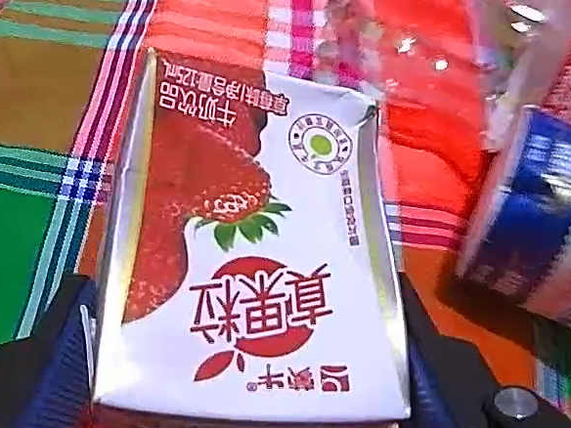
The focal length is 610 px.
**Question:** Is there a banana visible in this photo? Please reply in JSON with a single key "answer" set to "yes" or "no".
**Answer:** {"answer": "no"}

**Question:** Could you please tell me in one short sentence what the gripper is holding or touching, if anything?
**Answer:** The gripper is holding a carton with strawberries pictured on it.

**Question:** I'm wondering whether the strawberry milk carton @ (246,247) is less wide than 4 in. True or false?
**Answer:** True.

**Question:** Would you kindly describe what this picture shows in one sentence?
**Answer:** A white and red strawberry milk drink carton with Chinese text appears upside down between dark gripper fingers, above a colorful plaid cloth with a blue and white package and some clear plastic nearby.

